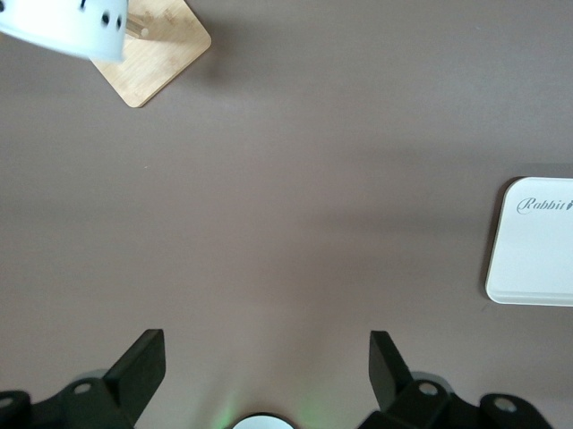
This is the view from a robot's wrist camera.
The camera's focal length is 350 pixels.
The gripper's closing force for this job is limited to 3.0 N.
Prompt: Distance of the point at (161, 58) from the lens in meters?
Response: 0.502m

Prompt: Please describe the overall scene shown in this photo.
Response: The photo shows a plain grey-brown surface with two dark gripper fingers entering from the bottom edge. A white object with rounded corners and printed lettering lies at the right, while a wooden piece and a white object with dark holes appear at the upper left. Part of a white rounded object is also visible at the bottom edge between the fingers.

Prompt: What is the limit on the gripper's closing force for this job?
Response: 3.0 N

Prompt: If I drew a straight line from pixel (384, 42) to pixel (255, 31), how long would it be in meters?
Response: 0.186m

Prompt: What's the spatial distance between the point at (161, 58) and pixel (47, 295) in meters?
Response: 0.470m

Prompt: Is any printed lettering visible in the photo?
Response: Yes, it is.

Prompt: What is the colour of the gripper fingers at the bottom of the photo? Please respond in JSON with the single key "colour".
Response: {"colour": "black"}

